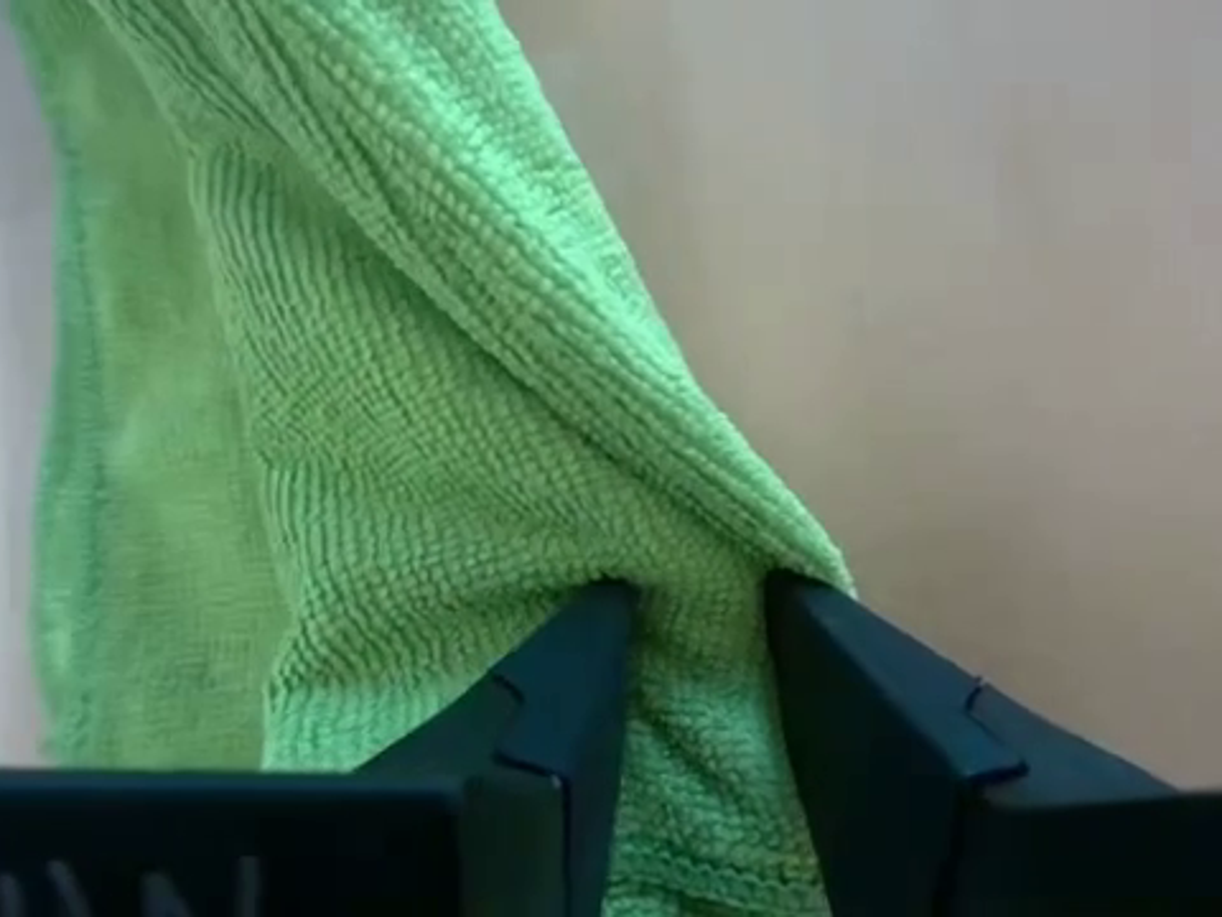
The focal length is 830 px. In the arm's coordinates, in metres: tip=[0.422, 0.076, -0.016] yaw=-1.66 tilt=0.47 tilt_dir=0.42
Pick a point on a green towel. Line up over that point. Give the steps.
Green towel: pixel (696, 612)
Going straight down, the gripper lands at: (704, 609)
Error right in the picture ≈ 0.001 m
Error up in the picture ≈ 0.001 m
Picture right, in the arm's axes = (cos(yaw), sin(yaw)) = (cos(-1.66), sin(-1.66)) = (-0.089, -0.996)
Picture up, in the arm's axes = (-sin(yaw), cos(yaw)) = (0.996, -0.089)
Move = error right × picture right + error up × picture up = 0.001 × (-0.089, -0.996) + 0.001 × (0.996, -0.089) = (0.001, -0.001) m
Goal = tip + move = (0.422, 0.076) + (0.001, -0.001) = (0.423, 0.075) m
Length of the move = √(0.001² + (-0.001)²) = 0.001 m
Lined up before moving (within 0.02 m)? 0.001 < 0.02, so yes
